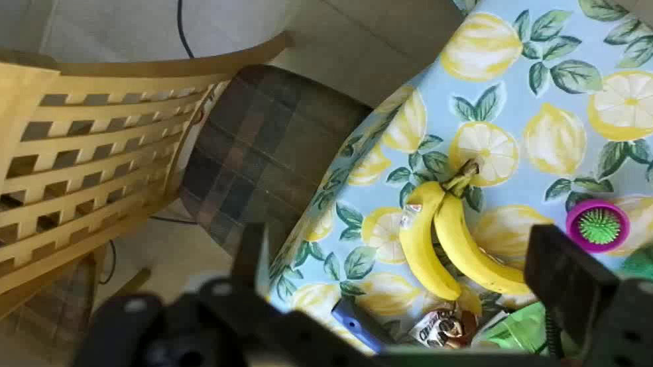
- Checking: how far is the lemon-print tablecloth at 551,177 from my camera right now? Reply in plain English.
- Somewhere near 56.3cm.
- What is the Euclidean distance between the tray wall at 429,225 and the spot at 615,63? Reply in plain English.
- I don't see any tray wall in this image.
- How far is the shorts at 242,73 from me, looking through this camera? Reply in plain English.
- This photo doesn't show any shorts.
